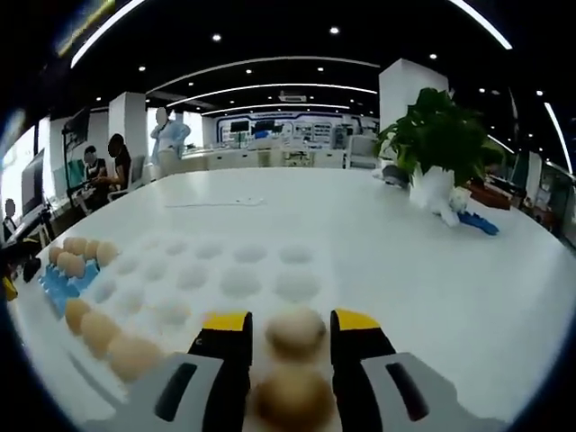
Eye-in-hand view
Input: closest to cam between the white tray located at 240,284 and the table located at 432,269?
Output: the white tray
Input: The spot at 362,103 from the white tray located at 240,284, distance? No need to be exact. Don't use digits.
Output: seven thousand one hundred sixteen millimetres
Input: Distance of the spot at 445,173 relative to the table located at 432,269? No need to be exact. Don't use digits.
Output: three hundred seven millimetres
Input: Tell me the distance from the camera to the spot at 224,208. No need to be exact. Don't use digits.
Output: four hundred forty-eight millimetres
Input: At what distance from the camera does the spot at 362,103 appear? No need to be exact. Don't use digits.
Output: five thousand three hundred twenty-one millimetres
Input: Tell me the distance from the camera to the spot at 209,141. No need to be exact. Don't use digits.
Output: five thousand seven hundred fifty millimetres
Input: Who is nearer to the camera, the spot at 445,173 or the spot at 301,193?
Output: the spot at 445,173
